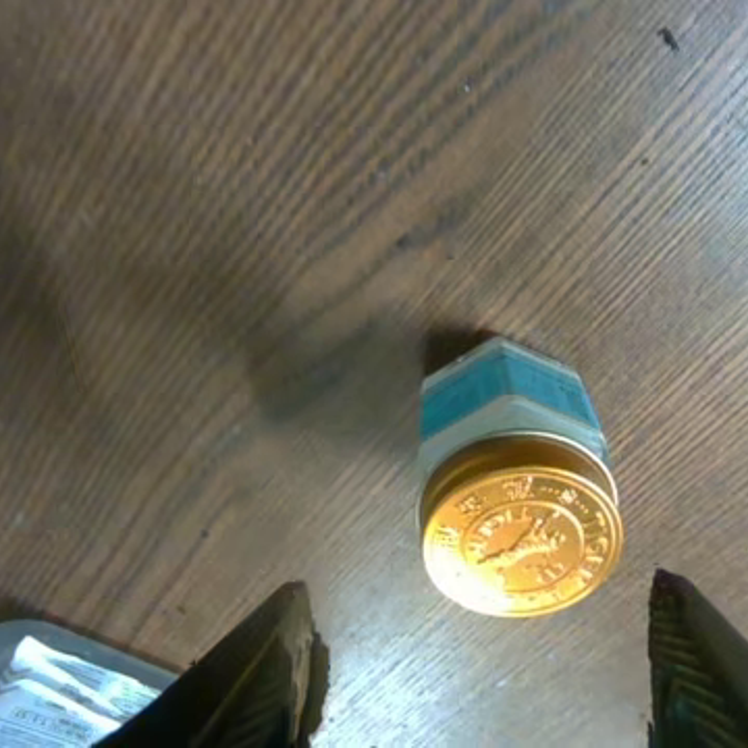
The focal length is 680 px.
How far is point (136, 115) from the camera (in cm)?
13.8
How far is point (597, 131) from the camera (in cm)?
14.2
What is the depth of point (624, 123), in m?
0.142
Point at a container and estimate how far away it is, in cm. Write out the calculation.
Location: (518, 501)
Endpoints: (424, 477), (611, 477)
Apparent size = 611 - 424 = 187 px
True size ≈ 3.4 cm
Distance = focal length · true size / apparent size = 680 · 3.4 / 187 = 12.4 cm
